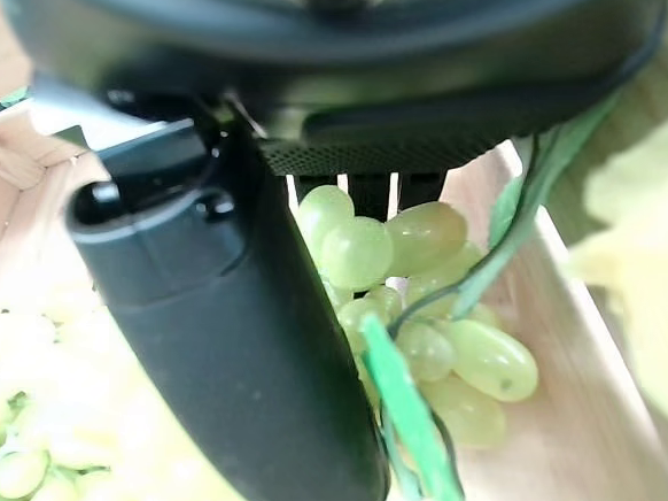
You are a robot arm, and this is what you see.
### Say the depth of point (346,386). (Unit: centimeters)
Approximately 6.9 cm.

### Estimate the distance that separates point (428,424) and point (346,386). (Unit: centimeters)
Around 2.5 cm, point to point.

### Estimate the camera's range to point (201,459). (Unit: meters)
The depth is 0.123 m.

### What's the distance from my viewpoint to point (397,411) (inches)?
It's about 3.1 in away.

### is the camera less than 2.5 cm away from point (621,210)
no

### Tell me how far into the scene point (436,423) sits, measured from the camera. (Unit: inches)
4.2 in, roughly.

